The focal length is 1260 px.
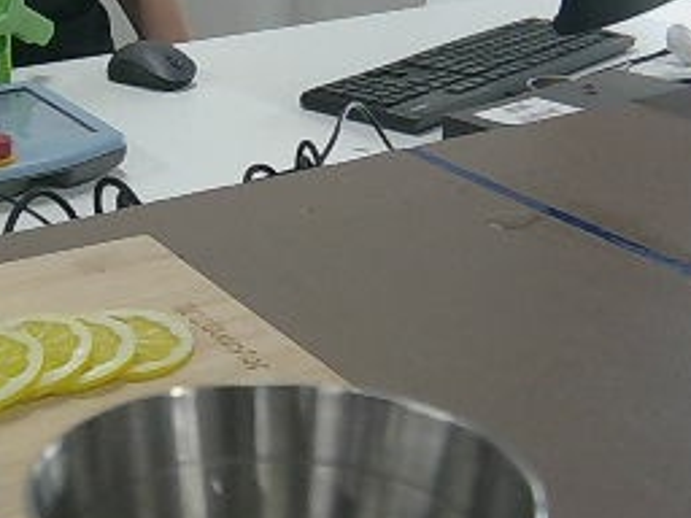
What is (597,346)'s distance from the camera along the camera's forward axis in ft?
1.919

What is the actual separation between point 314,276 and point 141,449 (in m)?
0.444

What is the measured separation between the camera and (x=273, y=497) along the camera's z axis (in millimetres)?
208

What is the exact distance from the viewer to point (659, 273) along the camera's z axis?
665 millimetres

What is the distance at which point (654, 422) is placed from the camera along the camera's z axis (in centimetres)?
52.6

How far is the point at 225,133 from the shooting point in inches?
46.49

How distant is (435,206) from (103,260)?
0.710 ft

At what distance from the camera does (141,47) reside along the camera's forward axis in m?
1.339

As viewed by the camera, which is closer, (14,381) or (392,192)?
(14,381)

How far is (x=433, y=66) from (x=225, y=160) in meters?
0.344

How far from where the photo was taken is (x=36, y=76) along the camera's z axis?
1.351 metres

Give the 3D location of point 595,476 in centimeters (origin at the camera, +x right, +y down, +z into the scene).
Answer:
(9.2, 8.1, 48.6)

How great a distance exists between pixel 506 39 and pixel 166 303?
981 millimetres

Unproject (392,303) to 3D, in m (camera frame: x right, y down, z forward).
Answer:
(0.022, 0.022, 0.616)

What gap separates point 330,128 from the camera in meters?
1.210

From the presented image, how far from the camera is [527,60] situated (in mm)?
1379

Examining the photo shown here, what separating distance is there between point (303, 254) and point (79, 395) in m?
0.210

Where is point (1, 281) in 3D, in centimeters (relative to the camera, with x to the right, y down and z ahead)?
(-16.2, 1.1, 57.7)

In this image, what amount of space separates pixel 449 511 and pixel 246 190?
56.7 centimetres
